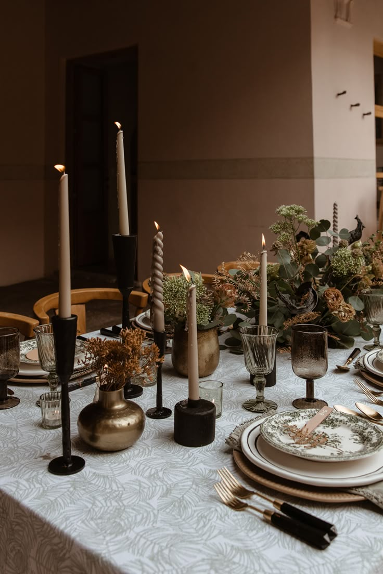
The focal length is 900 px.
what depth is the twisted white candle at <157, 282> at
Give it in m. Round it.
1.78 m

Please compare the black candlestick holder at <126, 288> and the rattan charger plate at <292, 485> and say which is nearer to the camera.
The rattan charger plate

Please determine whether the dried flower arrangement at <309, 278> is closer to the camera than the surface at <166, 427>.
No

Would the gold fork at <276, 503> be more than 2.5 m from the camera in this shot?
No

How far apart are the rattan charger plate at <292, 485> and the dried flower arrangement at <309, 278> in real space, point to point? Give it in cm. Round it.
97 cm

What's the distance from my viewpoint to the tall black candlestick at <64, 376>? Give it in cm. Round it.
157 cm

